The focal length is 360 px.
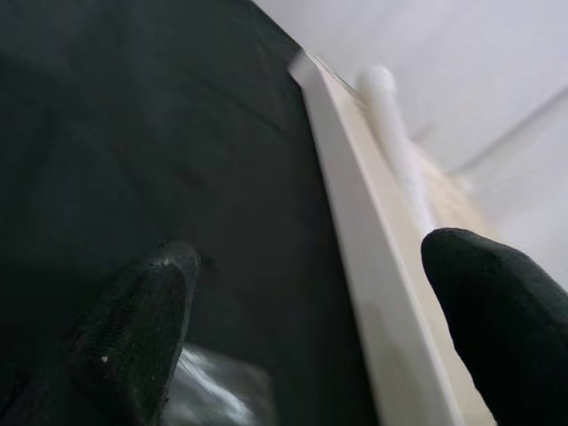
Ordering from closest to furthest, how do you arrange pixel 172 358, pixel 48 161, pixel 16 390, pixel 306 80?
pixel 16 390 → pixel 172 358 → pixel 48 161 → pixel 306 80

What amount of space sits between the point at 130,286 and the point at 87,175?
4.35 inches

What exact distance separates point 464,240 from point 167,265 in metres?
0.070

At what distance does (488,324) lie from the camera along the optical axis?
0.071 m

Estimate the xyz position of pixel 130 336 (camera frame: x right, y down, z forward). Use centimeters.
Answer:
(-2.8, 2.2, 6.4)

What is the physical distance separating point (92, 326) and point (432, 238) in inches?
3.23

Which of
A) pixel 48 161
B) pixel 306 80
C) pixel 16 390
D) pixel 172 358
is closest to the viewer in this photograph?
pixel 16 390

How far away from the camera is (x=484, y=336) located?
7.2 centimetres

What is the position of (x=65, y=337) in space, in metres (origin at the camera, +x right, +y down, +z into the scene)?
(-0.038, 0.022, 0.062)

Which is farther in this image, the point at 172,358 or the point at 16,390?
the point at 172,358

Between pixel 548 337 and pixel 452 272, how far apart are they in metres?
0.026

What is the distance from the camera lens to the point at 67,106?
176 mm

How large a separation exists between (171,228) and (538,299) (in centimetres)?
15.1

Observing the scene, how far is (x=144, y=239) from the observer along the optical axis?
0.162m

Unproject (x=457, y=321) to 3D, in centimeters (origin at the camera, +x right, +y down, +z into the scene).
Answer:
(3.9, 2.5, 8.2)

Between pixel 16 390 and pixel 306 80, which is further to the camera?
pixel 306 80

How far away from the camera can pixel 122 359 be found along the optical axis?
61mm

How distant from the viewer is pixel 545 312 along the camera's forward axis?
6.2cm

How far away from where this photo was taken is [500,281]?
2.79 inches

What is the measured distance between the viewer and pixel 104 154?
0.572ft

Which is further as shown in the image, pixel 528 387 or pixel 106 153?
pixel 106 153

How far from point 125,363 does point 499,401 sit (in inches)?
2.74

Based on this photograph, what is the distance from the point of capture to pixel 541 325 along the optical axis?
62 mm
